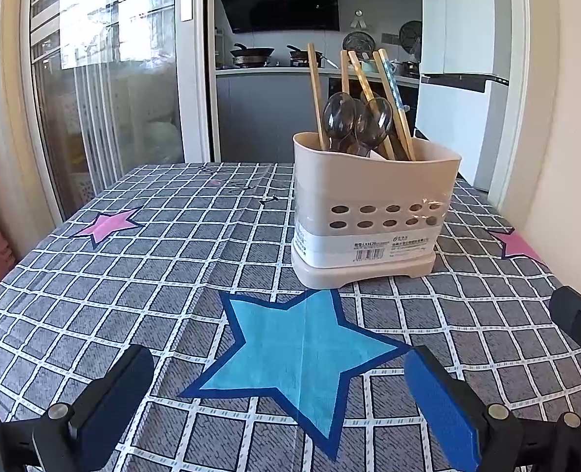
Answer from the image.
What's the distance to the spot at (309, 32) from the camera position?
Answer:
2016 mm
How far back from the lens is the spot at (428, 270)?
Answer:
302 mm
From this vantage point, how far off is the spot at (167, 370)?
Answer:
197 mm
Depth-wise, which is further back, the spot at (181, 291) or the spot at (429, 343)?
Answer:
the spot at (181, 291)
nearer the camera? the spot at (175, 20) or the spot at (286, 143)
Answer:
the spot at (175, 20)
Could you work out the distance between the spot at (429, 343) and the spot at (181, 291)?
Answer:
233 mm
In the actual world, the spot at (286, 143) is how far from the spot at (175, 20)?
Answer:
1574 mm
